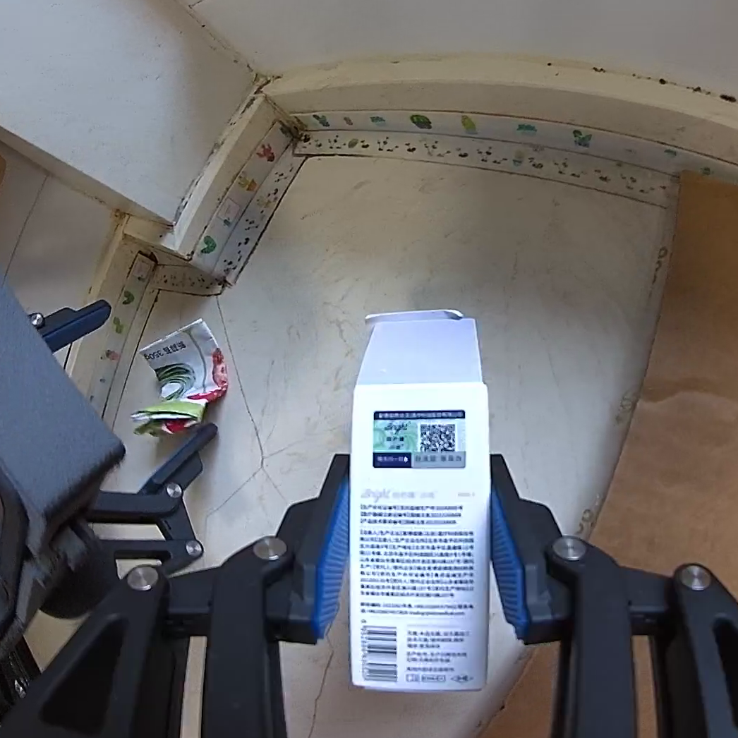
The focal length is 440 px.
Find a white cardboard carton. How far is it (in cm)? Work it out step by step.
Position in the image: (418, 503)
Endpoints: (349, 500), (490, 502)
Apparent size = sqrt((490 - 349)^2 + (502 - 500)^2) = 141 px
True size: about 3.3 cm
Distance from the camera = focal length * true size / apparent size = 440 * 3.3 / 141 = 10.3 cm
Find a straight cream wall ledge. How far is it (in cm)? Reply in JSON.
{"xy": [486, 80], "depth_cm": 14.7}
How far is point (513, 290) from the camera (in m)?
0.163
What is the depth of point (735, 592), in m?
0.099
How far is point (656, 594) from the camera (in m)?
0.065
